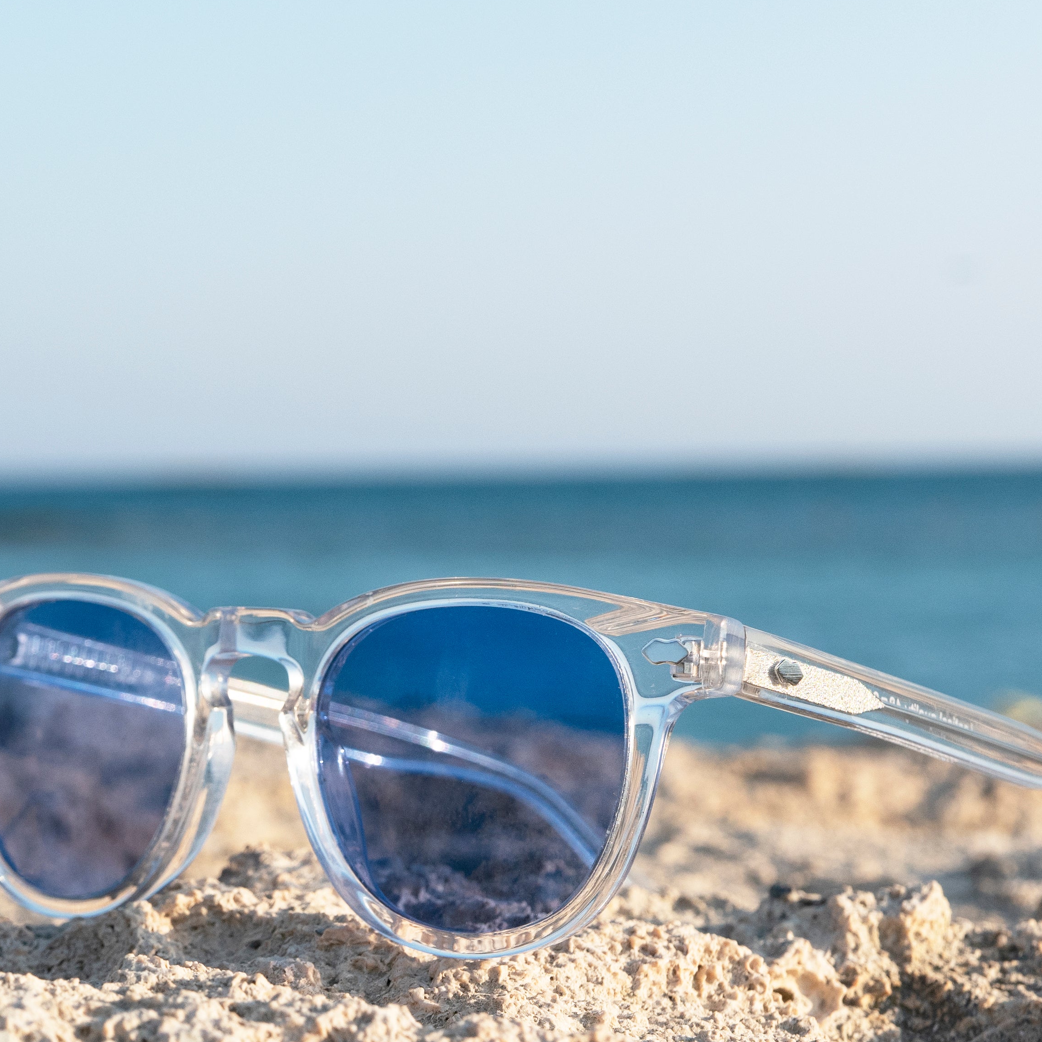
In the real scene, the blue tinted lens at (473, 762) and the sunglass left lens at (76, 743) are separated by 0.067 m, point to point.
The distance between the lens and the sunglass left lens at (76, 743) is 0.300 m.
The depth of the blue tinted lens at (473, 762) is 0.268 m.
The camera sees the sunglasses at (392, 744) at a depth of 0.271 m.
